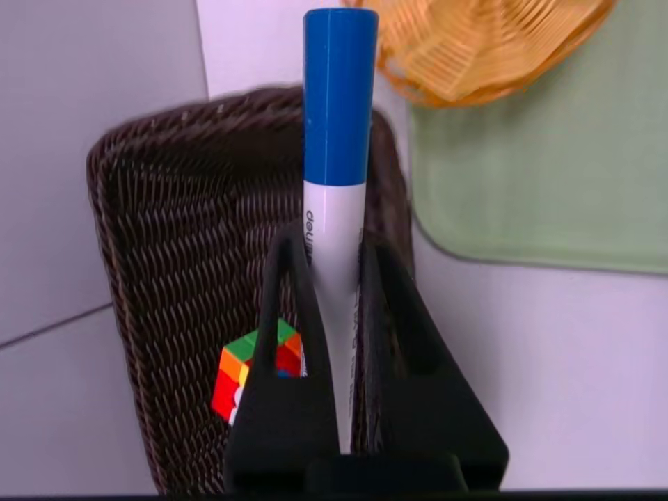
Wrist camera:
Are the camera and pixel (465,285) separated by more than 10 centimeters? yep
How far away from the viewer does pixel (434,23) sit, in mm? Looks like 210 millimeters.
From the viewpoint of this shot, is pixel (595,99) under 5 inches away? nope
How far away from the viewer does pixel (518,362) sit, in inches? I'd estimate 10.2 inches.
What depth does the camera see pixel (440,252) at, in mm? Roughly 268 millimeters.
